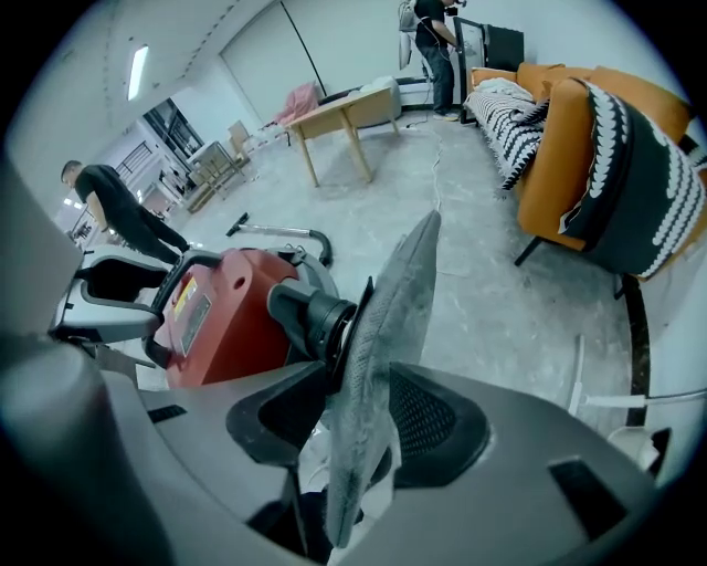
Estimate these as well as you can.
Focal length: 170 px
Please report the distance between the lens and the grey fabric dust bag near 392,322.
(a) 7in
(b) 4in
b
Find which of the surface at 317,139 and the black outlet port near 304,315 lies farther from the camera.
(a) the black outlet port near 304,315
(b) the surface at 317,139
b
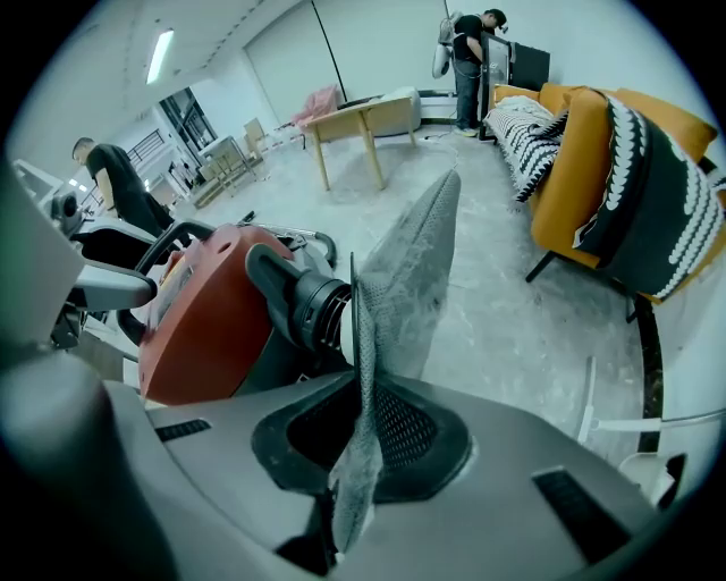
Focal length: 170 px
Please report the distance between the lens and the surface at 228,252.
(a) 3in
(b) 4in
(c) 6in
b
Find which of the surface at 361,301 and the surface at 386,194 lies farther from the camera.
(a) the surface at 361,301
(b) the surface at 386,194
b
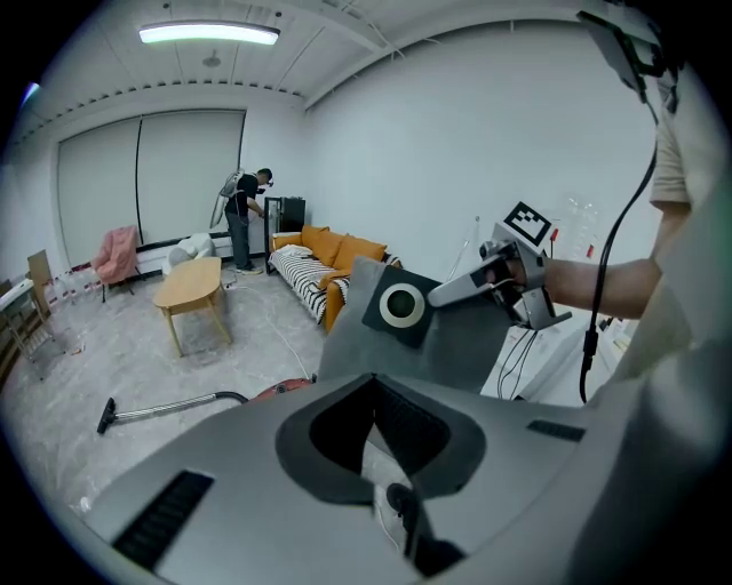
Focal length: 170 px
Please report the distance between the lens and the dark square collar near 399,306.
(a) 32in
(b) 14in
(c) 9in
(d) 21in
c
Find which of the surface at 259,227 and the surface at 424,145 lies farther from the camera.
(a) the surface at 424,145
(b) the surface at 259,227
b
